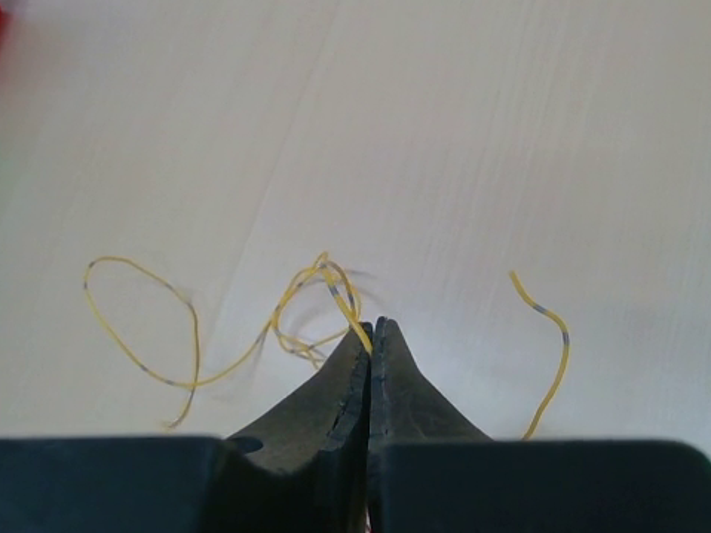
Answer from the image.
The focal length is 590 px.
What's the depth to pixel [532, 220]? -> approximately 25.4 centimetres
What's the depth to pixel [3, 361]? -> approximately 35.5 centimetres
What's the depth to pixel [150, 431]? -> approximately 29.7 centimetres
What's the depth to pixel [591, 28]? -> approximately 27.3 centimetres
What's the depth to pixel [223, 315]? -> approximately 30.3 centimetres
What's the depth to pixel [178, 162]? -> approximately 35.2 centimetres
